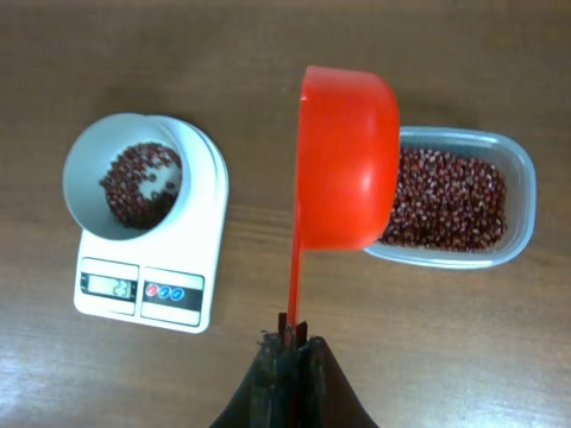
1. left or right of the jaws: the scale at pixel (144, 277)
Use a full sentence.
To center on the scale at pixel (144, 277), the arm must translate left.
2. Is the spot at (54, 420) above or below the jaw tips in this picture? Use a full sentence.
The spot at (54, 420) appears below the jaw tips in the picture.
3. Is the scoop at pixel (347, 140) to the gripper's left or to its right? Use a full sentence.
To line up with the scoop at pixel (347, 140), the gripper must shift right.
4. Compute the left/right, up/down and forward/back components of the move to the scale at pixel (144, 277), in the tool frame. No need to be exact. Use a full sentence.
The TCP reaches the scale at pixel (144, 277) after a tool-frame translation of 17 cm to the left, 16 cm down and 27 cm forward.
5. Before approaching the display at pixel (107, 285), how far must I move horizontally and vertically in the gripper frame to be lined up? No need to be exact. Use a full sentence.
The in-plane displacement from the gripper axis to the display at pixel (107, 285) amounts to 21 cm to the left and 17 cm down.
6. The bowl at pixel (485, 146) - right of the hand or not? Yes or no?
yes
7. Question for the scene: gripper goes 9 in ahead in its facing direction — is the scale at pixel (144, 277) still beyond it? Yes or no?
yes
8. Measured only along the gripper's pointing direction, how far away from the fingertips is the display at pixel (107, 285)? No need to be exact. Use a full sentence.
The forward distance from the fingertips along the tool axis to the display at pixel (107, 285) is 27 cm.
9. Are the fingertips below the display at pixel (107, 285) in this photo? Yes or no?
Yes.
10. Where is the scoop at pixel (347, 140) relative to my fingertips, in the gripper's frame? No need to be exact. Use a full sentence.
The TCP reaches the scoop at pixel (347, 140) after a tool-frame translation of 1 cm to the right, 5 cm up and 2 cm forward.
